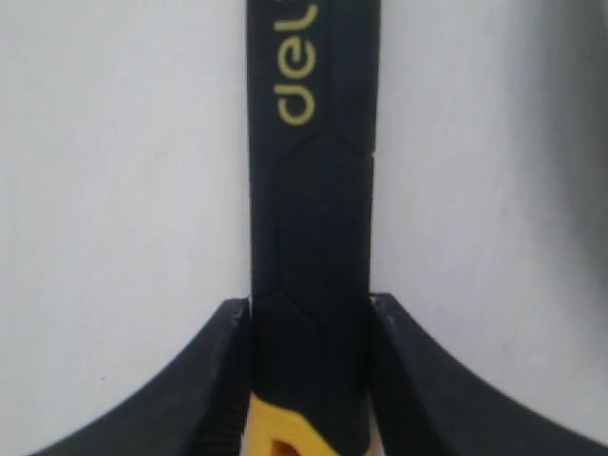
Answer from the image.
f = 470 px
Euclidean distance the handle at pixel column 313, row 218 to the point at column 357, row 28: 40 mm
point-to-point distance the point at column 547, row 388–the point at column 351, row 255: 58 mm
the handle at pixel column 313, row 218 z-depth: 97 mm
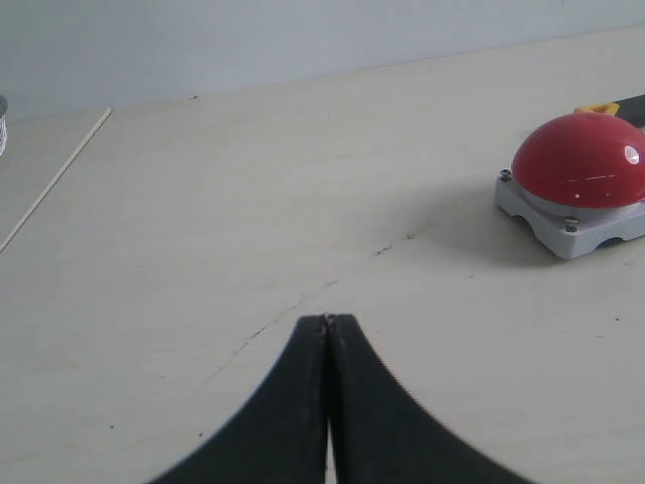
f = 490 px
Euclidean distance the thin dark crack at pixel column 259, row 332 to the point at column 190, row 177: 231 mm
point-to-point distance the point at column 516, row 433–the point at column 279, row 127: 403 mm
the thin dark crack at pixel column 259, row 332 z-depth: 330 mm
